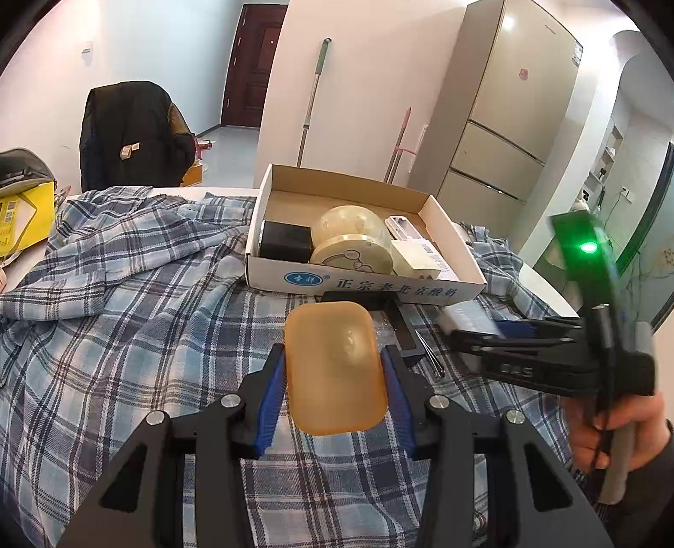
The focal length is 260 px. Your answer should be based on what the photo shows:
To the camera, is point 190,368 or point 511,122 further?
point 511,122

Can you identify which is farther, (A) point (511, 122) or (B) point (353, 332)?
(A) point (511, 122)

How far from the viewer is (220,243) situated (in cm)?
24.6

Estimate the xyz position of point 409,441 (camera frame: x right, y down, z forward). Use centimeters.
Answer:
(2.1, 4.8, 6.3)

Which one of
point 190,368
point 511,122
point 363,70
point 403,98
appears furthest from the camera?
point 403,98

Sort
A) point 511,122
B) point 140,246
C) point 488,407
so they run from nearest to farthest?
1. point 488,407
2. point 140,246
3. point 511,122

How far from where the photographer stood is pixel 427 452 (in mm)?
60

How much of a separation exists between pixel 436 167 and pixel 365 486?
1.34m

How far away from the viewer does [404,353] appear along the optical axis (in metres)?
0.19

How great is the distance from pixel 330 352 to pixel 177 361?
4.31 inches

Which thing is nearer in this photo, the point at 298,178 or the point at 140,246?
the point at 140,246

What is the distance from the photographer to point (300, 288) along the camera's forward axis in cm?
22.0

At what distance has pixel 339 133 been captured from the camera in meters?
1.37

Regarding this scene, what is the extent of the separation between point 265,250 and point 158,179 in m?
1.22

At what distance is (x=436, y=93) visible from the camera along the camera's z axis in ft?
3.92

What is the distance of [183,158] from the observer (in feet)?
3.42

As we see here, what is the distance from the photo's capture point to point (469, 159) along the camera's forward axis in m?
1.01

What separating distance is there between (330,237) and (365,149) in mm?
1444

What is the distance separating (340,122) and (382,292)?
1.41 metres

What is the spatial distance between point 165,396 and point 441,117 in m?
1.53

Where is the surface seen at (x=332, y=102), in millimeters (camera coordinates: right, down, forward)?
(-22, -961, 1250)

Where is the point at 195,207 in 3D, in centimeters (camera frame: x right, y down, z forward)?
(-17.1, -8.3, 28.0)

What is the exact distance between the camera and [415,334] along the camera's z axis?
210mm
